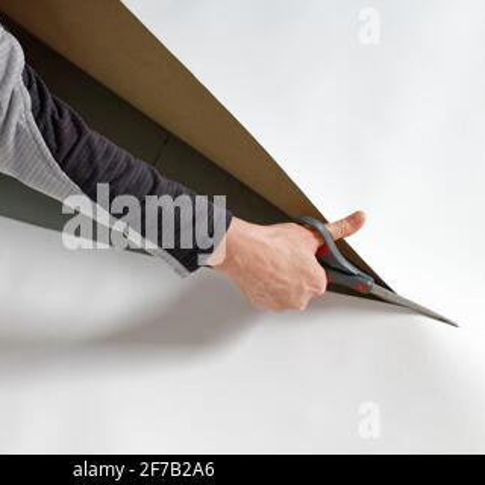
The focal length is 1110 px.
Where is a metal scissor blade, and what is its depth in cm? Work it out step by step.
Position in the image: (408, 303)
Edges: (372, 288), (458, 326)
Span in the image = √((458 - 372)² + (326 - 288)²) = 94 px
Actual span ≈ 10.1 cm
Distance = focal length · actual span / span in the image = 1110 · 10.1 / 94 = 119.3 cm
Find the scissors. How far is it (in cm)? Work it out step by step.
Position in the image: (355, 275)
Edges: (296, 222), (456, 326)
Span in the image = √((456 - 296)² + (326 - 222)²) = 191 px
Actual span ≈ 20.4 cm
Distance = focal length · actual span / span in the image = 1110 · 20.4 / 191 = 118.6 cm
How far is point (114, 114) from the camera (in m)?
1.333
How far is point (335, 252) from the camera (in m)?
1.182
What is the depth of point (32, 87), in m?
1.040
